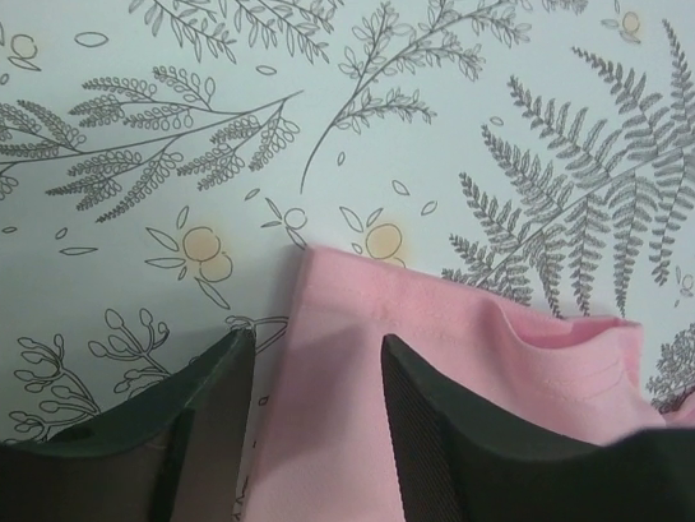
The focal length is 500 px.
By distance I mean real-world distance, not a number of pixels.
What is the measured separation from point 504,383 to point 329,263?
7.8 centimetres

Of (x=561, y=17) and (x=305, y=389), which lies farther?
(x=561, y=17)

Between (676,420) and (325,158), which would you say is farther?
(676,420)

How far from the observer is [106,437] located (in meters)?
0.069

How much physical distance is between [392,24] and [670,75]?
0.380 ft

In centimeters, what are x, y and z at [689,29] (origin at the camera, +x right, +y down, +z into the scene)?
(12.9, -8.7, 20.0)

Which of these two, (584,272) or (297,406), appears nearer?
(297,406)

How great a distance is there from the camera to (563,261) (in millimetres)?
188

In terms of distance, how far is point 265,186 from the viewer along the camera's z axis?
0.148 meters

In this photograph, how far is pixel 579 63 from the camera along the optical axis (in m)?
0.184

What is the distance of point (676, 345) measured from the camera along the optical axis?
21.2 cm

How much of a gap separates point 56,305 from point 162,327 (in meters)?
0.029

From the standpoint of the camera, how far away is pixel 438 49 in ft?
0.539

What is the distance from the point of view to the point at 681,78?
0.201 m

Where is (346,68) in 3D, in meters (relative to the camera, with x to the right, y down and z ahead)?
(-0.001, -0.058, 0.154)

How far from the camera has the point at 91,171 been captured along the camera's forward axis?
5.19 inches

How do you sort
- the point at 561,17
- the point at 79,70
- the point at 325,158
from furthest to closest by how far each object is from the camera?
the point at 561,17
the point at 325,158
the point at 79,70

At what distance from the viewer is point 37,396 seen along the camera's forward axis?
131 mm

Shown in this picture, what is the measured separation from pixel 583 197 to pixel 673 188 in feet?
0.146

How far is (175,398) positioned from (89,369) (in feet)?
0.200

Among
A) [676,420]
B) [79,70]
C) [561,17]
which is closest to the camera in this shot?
[79,70]

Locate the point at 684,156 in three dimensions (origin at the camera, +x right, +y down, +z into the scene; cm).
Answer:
(13.2, -4.1, 20.4)

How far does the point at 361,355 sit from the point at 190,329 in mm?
55
